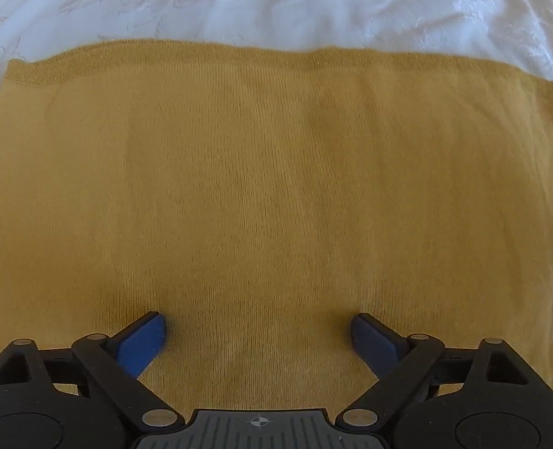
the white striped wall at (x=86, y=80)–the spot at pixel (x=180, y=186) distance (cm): not in the image
measured depth of the spot at pixel (x=64, y=8) (cm): 19.0
can see the mustard-yellow knit garment: yes
true distance the spot at pixel (x=124, y=386) to the spot at pixel (x=348, y=369) (cm): 9.7
